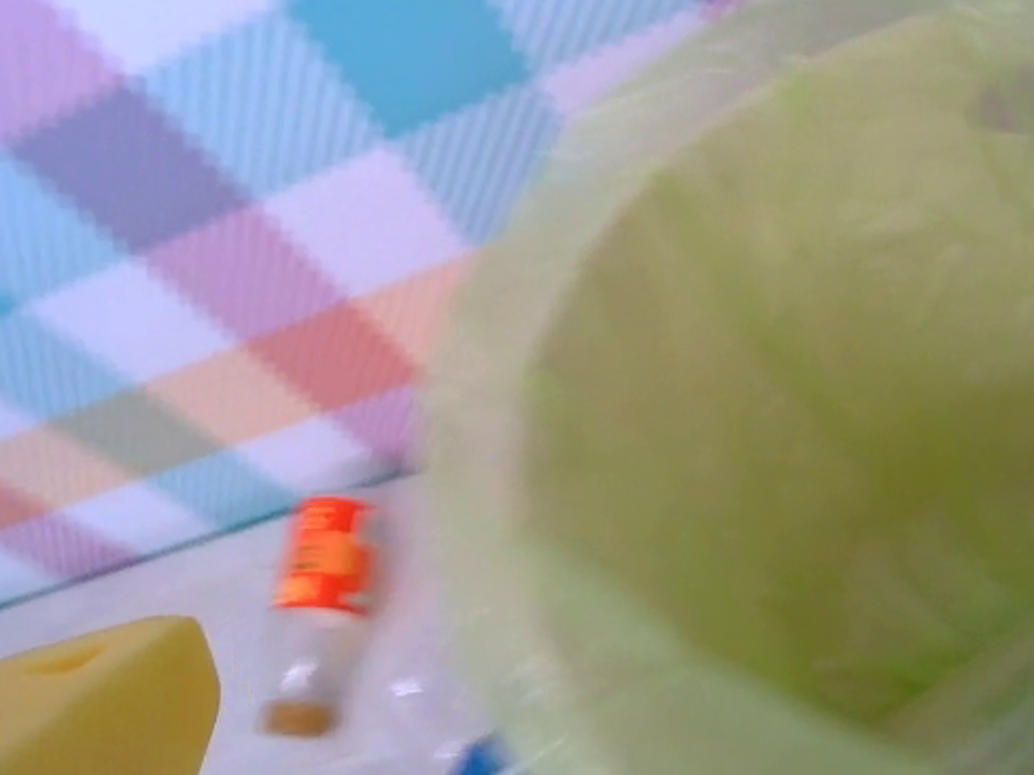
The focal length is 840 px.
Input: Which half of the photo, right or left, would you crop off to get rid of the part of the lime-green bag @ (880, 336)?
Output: right
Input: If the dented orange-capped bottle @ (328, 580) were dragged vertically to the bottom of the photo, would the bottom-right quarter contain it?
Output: no
